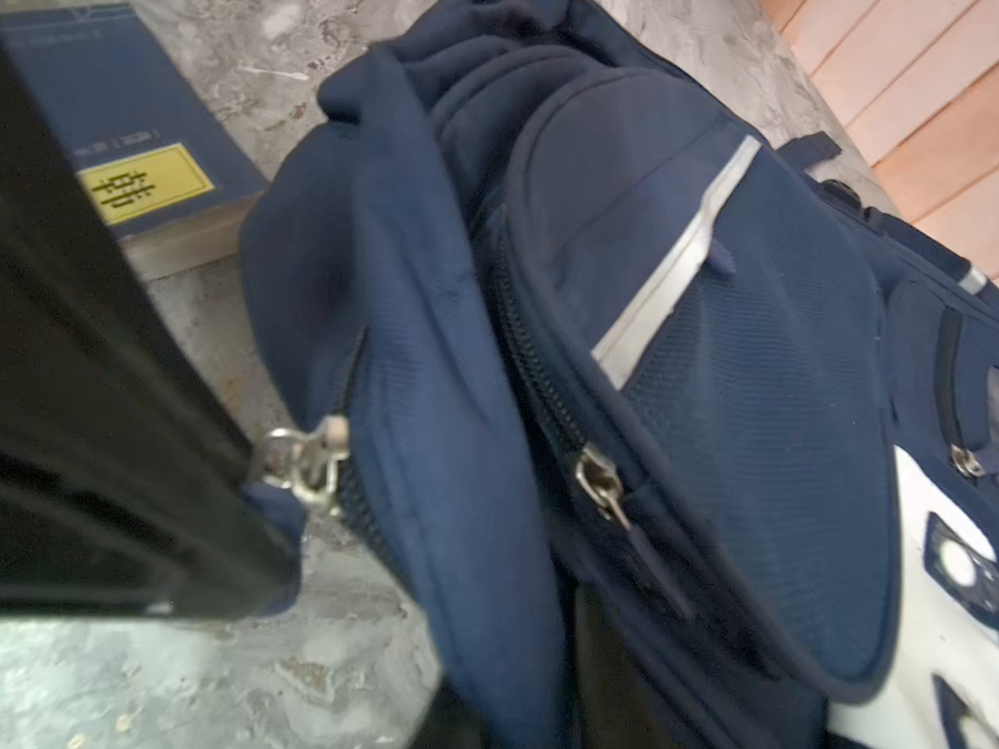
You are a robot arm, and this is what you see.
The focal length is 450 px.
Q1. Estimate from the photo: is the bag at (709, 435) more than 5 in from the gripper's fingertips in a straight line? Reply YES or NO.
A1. NO

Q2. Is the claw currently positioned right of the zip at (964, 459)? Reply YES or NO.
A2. NO

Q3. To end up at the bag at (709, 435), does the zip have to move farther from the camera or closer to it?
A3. closer

